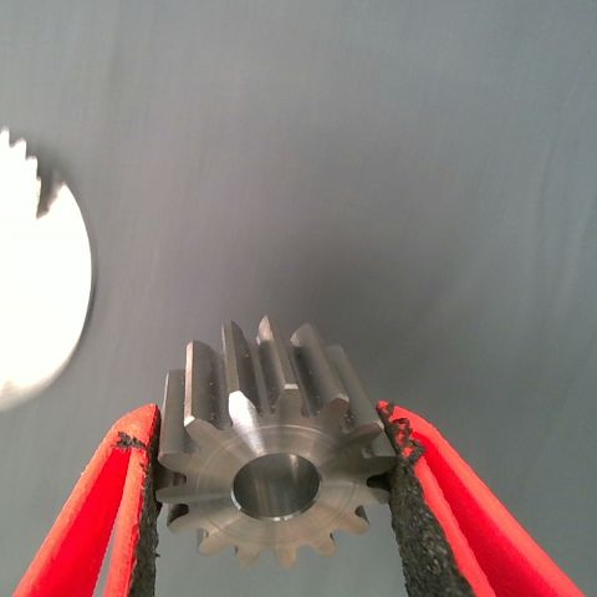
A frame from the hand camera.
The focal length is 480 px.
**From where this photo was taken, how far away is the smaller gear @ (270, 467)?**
It's 0.087 meters away.

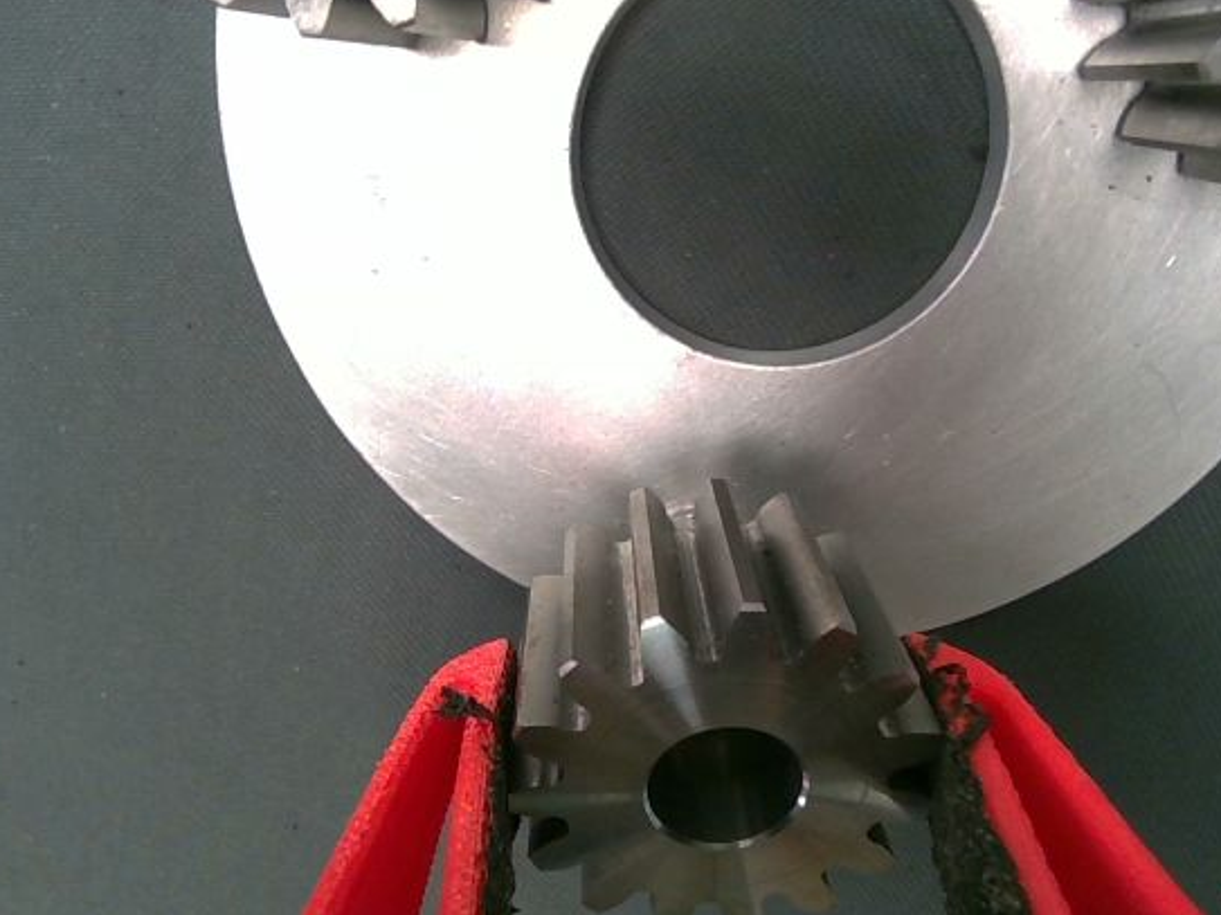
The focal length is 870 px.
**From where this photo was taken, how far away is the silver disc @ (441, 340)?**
It's 0.116 meters away.

